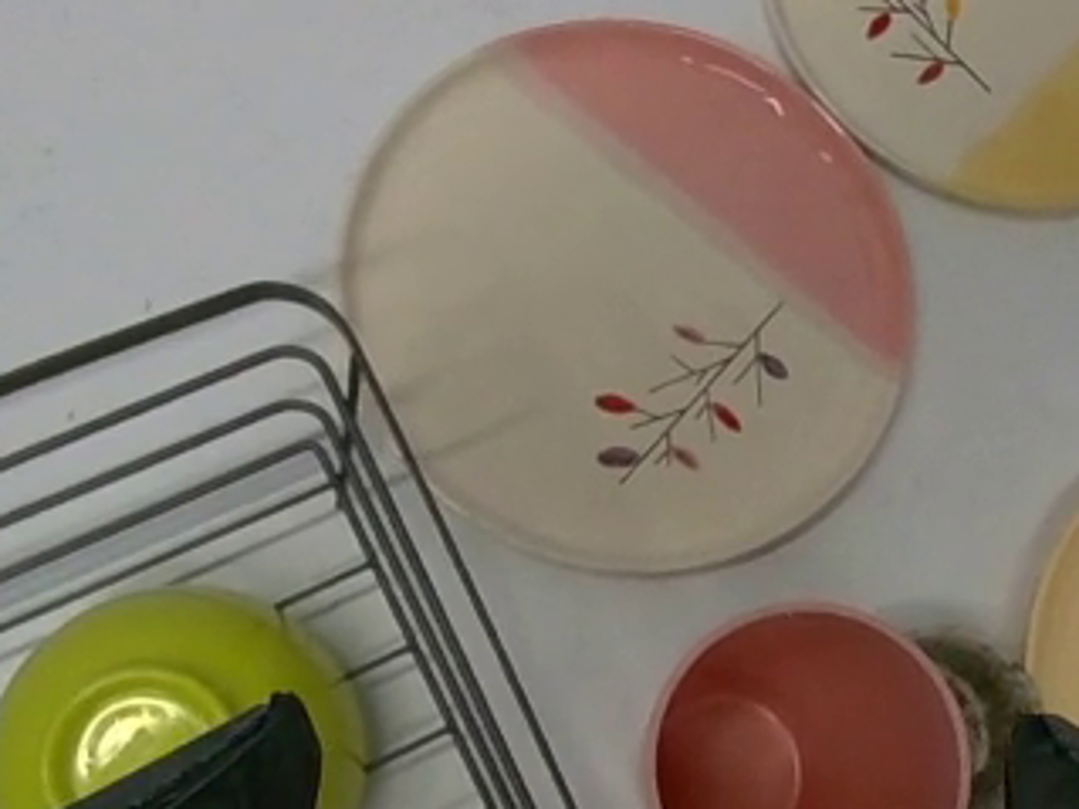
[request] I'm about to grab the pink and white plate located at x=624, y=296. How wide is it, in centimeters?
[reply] 20.3
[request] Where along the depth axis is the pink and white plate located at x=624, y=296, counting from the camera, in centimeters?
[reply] 48.5
